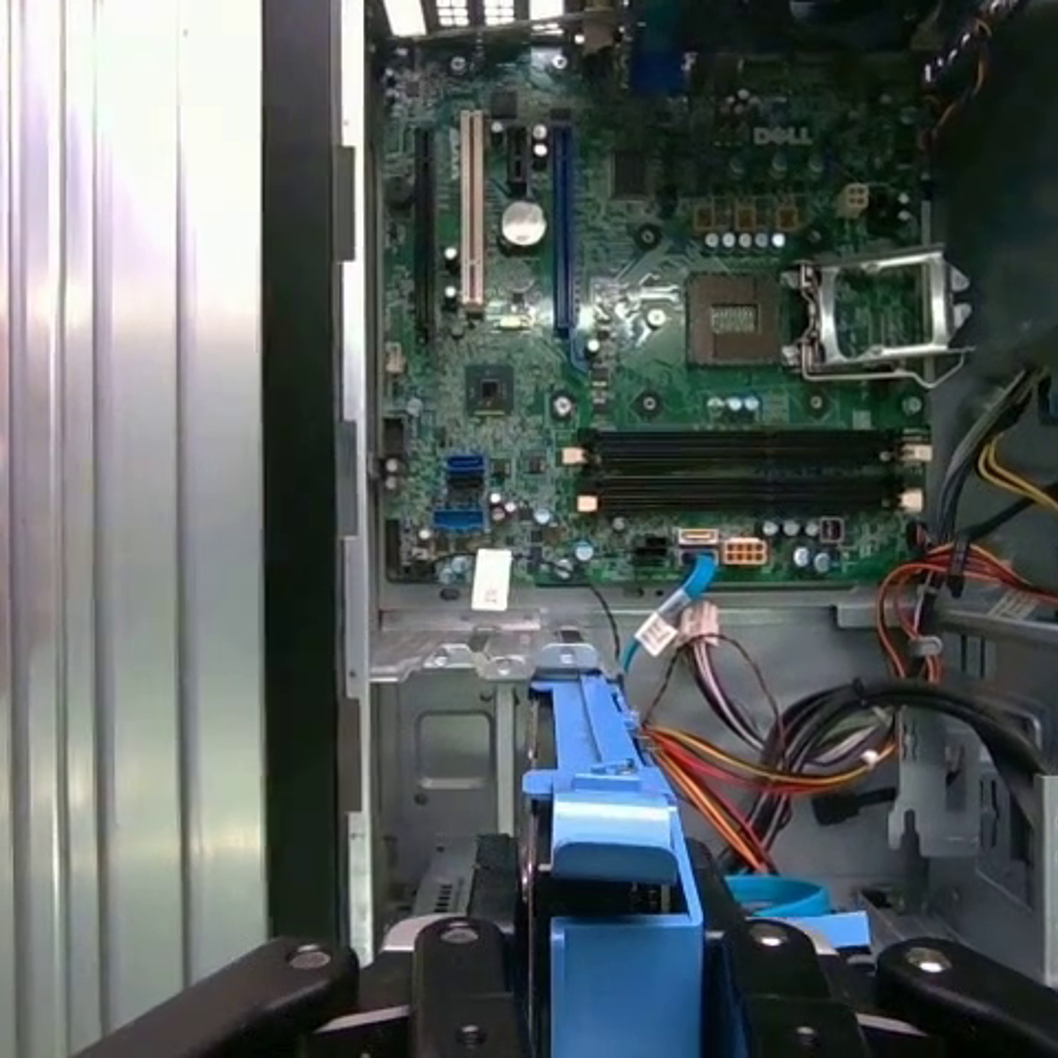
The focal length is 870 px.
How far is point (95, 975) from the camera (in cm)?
40.8
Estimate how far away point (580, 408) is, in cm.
39.4
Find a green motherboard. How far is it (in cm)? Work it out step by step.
Position in the image: (600, 406)
Edges: (650, 98), (650, 580)
Span in pixels = 580 - 98 = 482 px
True span ≈ 22.0 cm
Depth = focal length · true span / span in pixels = 870 · 22.0 / 482 = 39.7 cm
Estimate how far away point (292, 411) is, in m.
0.236
